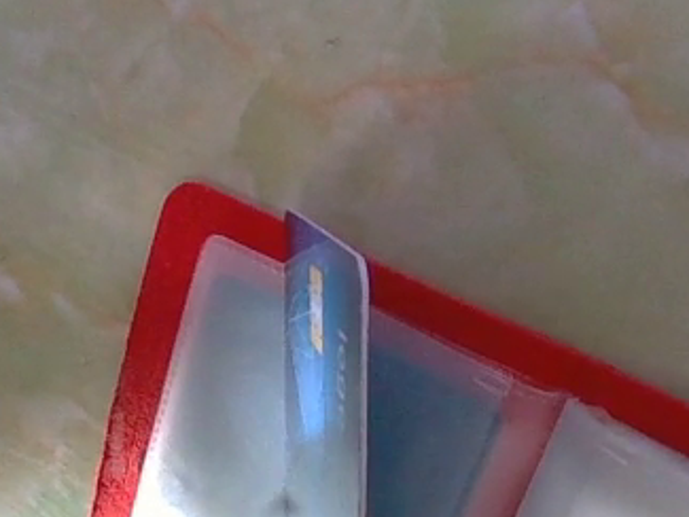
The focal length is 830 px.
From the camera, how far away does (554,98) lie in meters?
0.116

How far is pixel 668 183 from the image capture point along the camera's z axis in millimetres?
111

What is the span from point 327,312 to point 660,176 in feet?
0.167

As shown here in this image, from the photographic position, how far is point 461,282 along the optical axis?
0.414 ft

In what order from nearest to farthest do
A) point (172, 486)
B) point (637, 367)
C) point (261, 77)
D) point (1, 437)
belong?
point (637, 367) → point (261, 77) → point (172, 486) → point (1, 437)

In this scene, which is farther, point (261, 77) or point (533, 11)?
point (261, 77)

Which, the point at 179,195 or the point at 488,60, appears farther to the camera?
the point at 179,195

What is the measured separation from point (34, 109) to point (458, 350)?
9.5 centimetres

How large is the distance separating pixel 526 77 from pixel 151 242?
0.074m

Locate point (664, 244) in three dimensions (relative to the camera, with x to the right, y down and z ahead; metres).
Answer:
(0.043, -0.002, 0.112)

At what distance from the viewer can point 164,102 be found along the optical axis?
5.77 inches

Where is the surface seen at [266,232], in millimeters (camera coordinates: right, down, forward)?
(-13, -4, 140)

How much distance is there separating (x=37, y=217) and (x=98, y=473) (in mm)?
53

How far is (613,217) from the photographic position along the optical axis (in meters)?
0.115

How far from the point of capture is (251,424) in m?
0.146

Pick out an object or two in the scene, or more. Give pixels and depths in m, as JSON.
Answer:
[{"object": "card holder", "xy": [134, 424], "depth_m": 0.160}, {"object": "blue credit card", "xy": [327, 393], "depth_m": 0.126}]

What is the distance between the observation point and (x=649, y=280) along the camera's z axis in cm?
11.3

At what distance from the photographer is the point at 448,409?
0.414 feet
